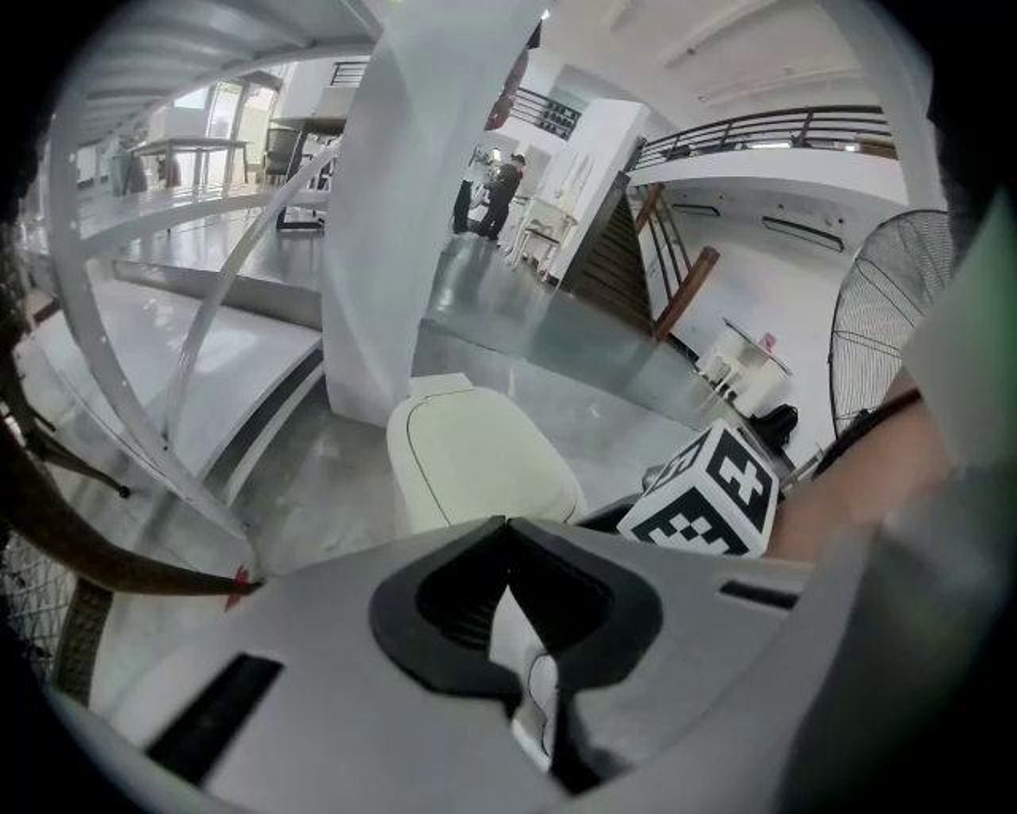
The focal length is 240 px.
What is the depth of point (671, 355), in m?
2.48
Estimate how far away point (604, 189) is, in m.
1.68
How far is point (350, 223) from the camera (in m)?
0.36
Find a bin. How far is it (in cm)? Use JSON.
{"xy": [469, 463], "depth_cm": 29.1}
